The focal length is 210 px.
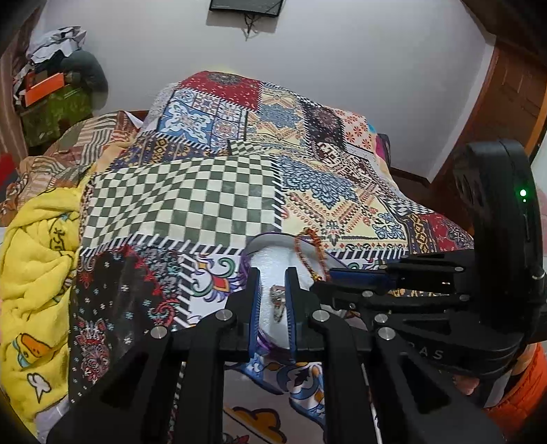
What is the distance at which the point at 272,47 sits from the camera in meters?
0.97

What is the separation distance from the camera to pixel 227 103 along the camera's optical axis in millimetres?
508

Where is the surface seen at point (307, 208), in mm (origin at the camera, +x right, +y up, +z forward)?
(37, 15, 234)

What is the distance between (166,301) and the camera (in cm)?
14.9

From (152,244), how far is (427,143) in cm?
221.8

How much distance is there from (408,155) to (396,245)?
1.92 meters

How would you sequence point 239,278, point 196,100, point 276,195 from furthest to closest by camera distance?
point 196,100 → point 276,195 → point 239,278

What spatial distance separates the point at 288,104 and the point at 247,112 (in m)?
0.15

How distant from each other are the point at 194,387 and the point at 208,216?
17.1 cm

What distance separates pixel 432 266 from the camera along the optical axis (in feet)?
0.40

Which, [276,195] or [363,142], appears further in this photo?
[363,142]

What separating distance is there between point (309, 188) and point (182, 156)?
27.2cm

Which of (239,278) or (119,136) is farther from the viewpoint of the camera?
(119,136)

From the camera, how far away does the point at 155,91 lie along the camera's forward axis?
1061mm

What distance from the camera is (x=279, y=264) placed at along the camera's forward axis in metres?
0.17

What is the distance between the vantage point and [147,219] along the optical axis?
178mm

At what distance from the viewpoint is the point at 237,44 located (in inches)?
36.76

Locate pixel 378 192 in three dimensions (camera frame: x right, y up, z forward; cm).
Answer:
(26.5, 7.6, 49.2)

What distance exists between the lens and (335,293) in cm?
13.3

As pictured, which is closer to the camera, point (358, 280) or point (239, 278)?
point (358, 280)

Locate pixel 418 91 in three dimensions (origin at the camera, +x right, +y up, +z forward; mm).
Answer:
(1147, 1030, 1158)

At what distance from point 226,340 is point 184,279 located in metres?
0.11

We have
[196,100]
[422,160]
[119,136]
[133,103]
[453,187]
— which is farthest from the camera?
[422,160]
